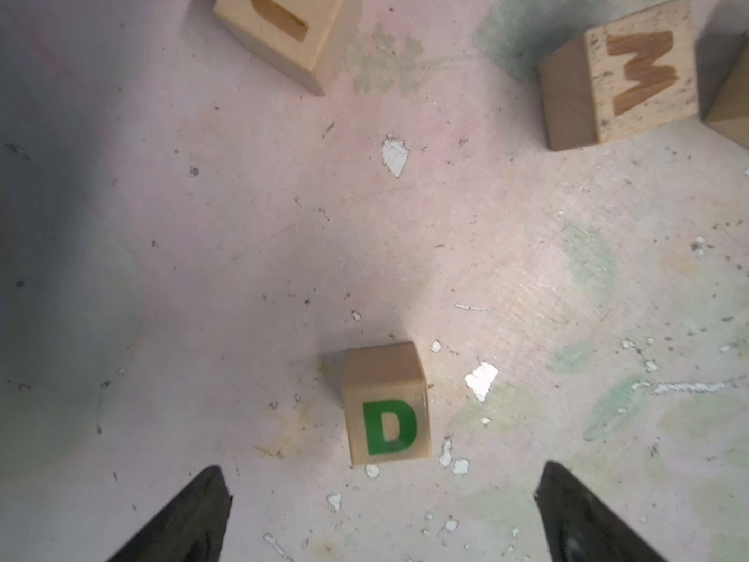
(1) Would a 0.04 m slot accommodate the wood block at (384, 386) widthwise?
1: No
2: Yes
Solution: 2
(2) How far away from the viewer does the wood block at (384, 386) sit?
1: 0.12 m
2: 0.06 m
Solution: 1
